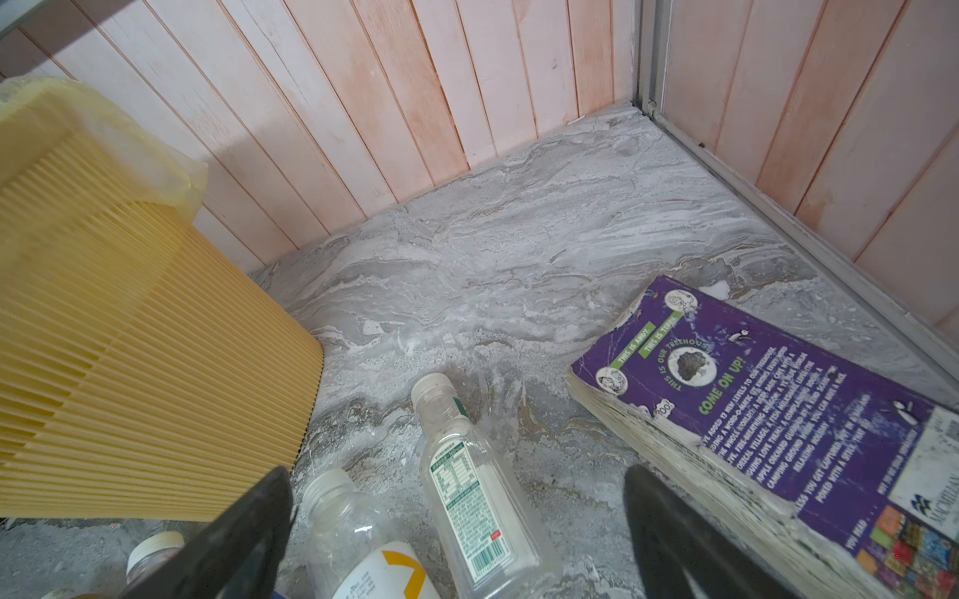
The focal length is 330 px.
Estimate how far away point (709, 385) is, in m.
0.23
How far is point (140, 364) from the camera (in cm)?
23.5
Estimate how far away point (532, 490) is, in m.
0.26
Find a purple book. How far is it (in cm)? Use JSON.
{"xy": [837, 440], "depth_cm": 19.5}
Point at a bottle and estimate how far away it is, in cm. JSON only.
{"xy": [504, 562], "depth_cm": 18.8}
